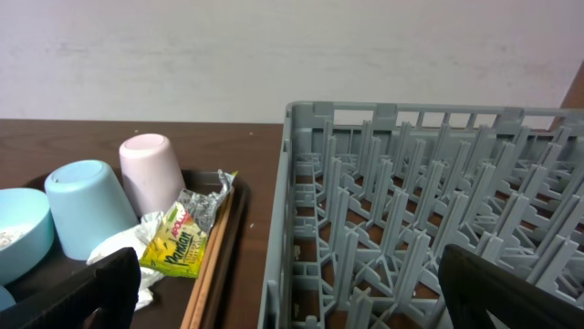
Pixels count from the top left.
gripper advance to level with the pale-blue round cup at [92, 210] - 166 mm
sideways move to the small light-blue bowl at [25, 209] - 303 mm left
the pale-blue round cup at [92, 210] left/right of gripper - left
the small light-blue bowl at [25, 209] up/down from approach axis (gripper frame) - 116 mm down
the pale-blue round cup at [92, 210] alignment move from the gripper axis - 191 mm left / 88 mm down
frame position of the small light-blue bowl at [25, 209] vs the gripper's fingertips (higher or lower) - higher
